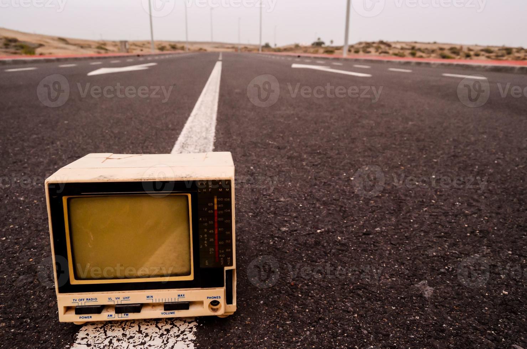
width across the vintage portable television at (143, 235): 15.6 centimeters
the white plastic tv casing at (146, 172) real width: 15.9 centimeters
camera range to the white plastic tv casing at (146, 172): 36.2 centimeters
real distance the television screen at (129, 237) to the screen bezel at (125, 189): 4.7 centimeters
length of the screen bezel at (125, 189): 14.8 centimeters
